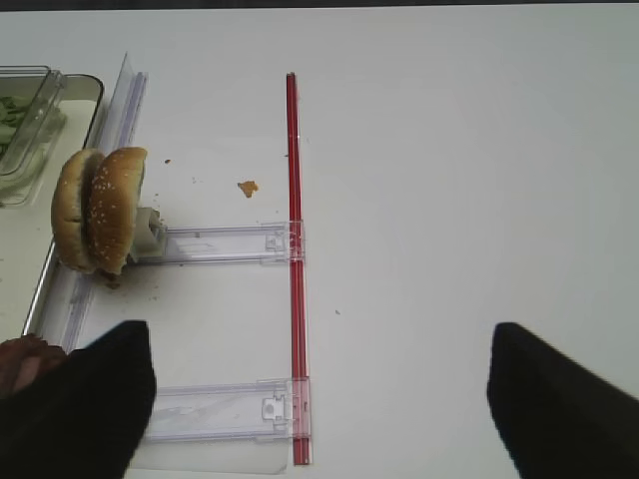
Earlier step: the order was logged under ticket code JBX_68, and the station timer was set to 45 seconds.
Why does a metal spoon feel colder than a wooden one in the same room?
Metal conducts heat away from your hand faster than wood does.
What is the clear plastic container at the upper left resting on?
The tray at the left edge.
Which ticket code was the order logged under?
The order was logged under ticket code JBX_68.
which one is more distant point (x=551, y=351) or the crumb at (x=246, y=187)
crumb at (x=246, y=187)
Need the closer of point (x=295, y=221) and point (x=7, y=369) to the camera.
point (x=7, y=369)
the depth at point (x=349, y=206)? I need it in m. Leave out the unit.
0.436
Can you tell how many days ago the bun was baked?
No, the photo can't show that.
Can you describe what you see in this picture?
A sesame-seeded bun stands on its side by a clear plastic frame on a white surface, with a red strip running alongside, part of a tray with a clear container at the left, and dark gripper fingers at the bottom edge.
